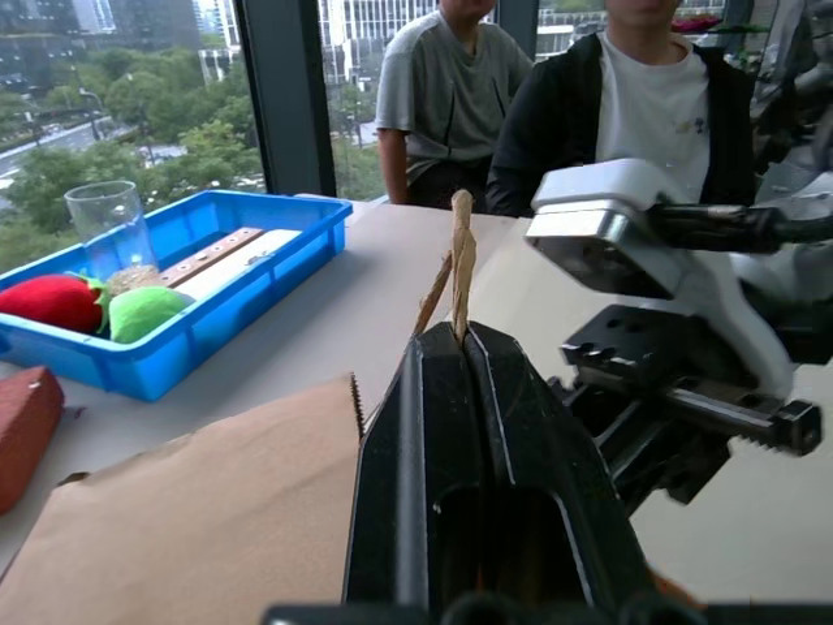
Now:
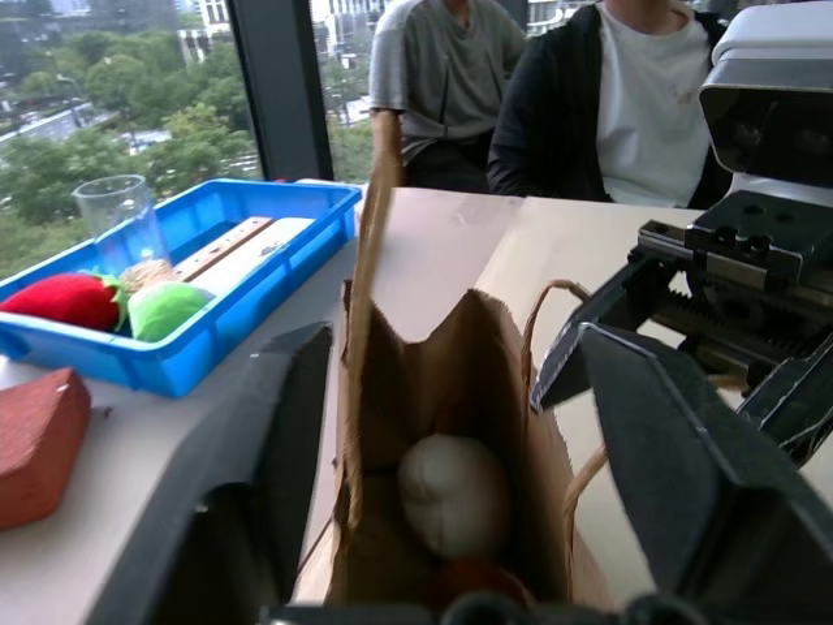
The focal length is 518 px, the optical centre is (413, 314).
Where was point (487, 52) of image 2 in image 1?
[493, 79]
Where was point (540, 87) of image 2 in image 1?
[540, 112]
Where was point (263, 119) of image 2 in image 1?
[268, 136]
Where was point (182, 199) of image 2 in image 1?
[177, 208]
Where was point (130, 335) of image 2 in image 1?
[109, 337]
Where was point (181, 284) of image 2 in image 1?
[165, 289]
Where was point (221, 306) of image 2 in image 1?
[200, 311]
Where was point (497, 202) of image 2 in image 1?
[490, 222]
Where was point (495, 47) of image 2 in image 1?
[501, 74]
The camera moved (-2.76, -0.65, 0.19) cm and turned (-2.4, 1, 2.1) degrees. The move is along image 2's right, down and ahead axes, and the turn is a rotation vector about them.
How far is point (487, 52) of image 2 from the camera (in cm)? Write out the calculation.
Same point in image 1: (493, 79)
Lens distortion: small
Without the rotation = (493, 79) rotated by (2.4, -1, -2.1) degrees = (476, 50)
Parallax in x = 476 - 487 = -11 px
Pixels from centre = 476 - 413 = 63 px
Depth = (focal length · move right - pixels from centre · move ahead) / parallax = (518 · (-2.76) - 63 · 0.19) / (-11) = (-1429.68 - 11.97) / (-11) = -1441.65 / (-11) = 131.1 cm
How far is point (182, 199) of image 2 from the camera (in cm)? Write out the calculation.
Same point in image 1: (177, 208)
Lens distortion: small
Without the rotation = (177, 208) rotated by (2.4, -1, -2.1) degrees = (160, 193)
Parallax in x = 160 - 182 = -22 px
Pixels from centre = 160 - 413 = -253 px
Depth = (focal length · move right - pixels from centre · move ahead) / parallax = (518 · (-2.76) - (-253) · 0.19) / (-22) = (-1429.68 - (-48.07)) / (-22) = -1381.61 / (-22) = 62.8 cm
